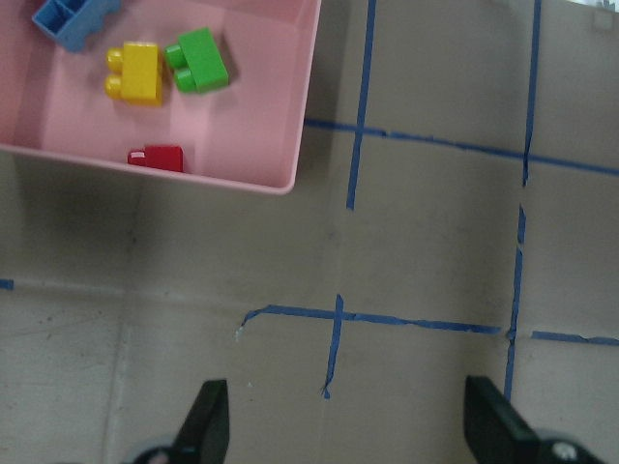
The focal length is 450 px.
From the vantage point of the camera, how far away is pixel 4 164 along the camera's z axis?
503 mm

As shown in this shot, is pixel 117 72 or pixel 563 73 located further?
pixel 563 73

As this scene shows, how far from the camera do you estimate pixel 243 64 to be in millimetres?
548

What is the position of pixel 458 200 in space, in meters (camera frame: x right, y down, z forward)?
(0.193, -0.041, 0.589)

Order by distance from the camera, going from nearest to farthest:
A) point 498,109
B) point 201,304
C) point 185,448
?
1. point 185,448
2. point 201,304
3. point 498,109

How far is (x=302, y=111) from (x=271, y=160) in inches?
4.25

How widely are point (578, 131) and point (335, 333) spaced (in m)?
0.438

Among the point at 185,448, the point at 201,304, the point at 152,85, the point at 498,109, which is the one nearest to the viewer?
the point at 185,448

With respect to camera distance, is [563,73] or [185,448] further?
[563,73]

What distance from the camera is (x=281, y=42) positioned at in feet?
1.828

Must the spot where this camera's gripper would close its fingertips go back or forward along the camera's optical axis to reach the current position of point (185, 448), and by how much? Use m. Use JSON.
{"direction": "back", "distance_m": 0.050}

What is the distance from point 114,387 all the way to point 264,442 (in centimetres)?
18.6

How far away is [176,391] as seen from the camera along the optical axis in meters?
0.523

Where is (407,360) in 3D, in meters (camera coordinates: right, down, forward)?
(0.122, 0.162, 0.569)

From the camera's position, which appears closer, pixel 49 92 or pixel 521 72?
pixel 49 92

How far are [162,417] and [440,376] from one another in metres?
0.343

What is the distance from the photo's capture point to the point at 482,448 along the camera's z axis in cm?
13.3

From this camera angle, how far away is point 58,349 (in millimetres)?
505

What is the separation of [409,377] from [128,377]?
0.339 meters

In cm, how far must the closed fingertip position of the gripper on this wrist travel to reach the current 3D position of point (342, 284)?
40.1

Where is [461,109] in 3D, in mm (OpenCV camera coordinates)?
(199, -162, 595)

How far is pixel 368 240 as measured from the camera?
0.567 m

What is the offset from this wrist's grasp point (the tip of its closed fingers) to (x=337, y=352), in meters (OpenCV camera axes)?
(0.020, 0.091, 0.395)

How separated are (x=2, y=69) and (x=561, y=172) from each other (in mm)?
689

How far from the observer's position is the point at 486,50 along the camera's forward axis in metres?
0.605

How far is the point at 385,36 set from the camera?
583 millimetres

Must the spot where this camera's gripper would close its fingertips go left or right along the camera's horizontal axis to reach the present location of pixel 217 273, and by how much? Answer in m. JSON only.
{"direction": "left", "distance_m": 0.124}
